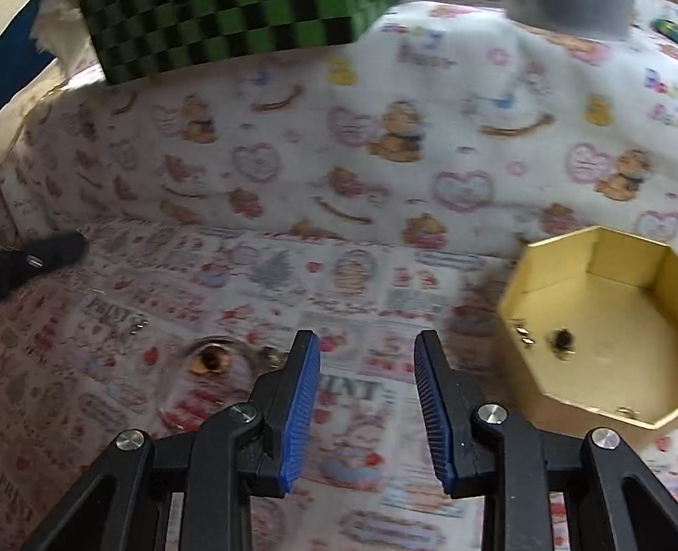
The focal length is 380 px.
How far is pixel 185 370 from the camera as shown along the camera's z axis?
0.689 feet

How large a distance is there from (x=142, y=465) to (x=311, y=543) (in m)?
0.11

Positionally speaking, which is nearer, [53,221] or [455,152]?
[455,152]

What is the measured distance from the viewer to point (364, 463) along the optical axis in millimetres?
160

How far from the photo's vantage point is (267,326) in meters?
0.23

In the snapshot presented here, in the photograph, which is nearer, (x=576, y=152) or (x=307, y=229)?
(x=576, y=152)

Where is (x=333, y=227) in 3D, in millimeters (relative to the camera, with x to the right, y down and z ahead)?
(-4, -33, 264)

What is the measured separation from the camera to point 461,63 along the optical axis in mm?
152

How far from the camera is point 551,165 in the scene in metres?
0.18

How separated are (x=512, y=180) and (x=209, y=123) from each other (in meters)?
0.19

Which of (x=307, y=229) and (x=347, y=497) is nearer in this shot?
(x=347, y=497)

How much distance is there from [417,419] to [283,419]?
109 millimetres

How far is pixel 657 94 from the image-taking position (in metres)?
0.12

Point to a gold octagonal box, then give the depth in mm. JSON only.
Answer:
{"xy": [672, 297], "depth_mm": 159}

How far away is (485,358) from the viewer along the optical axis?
0.614 feet

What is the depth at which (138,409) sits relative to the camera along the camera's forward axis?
0.19 meters

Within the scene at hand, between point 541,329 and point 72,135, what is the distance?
0.40m

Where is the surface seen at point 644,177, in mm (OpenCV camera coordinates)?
(169, -51, 156)

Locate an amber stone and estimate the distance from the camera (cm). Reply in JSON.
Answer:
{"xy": [209, 359], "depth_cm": 21.3}
